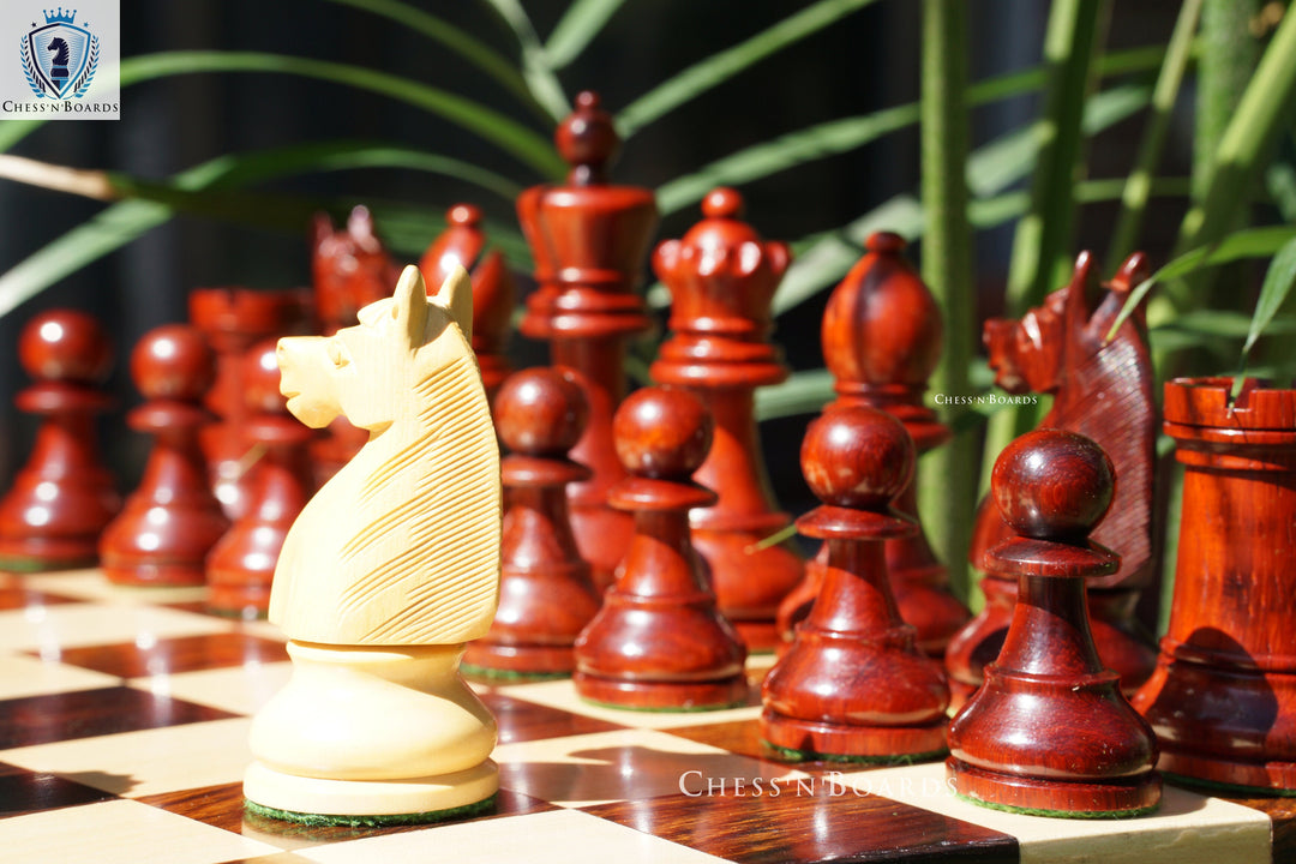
Prompt: Which one is physically bigger: the red wooden chess piece at x=592, y=306, or the red pawn at x=1051, y=651?
Response: the red wooden chess piece

Prompt: How much does the round base of white knight measure along its longest side, in millimeters?
Response: 33 mm

Prompt: When you look at this photo, can you tell me which of the two, the round base of white knight or the red wooden chess piece at x=592, y=306, is positioned farther away from the camera that took it?
Response: the red wooden chess piece

